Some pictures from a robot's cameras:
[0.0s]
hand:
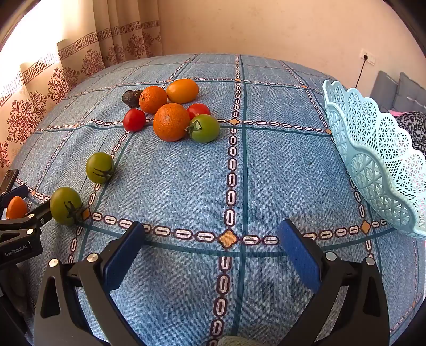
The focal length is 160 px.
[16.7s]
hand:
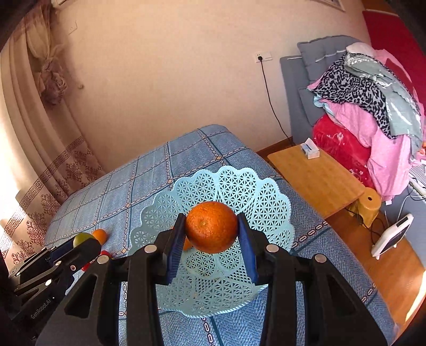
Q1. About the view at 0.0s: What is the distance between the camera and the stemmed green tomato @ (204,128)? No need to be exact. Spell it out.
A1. Six inches

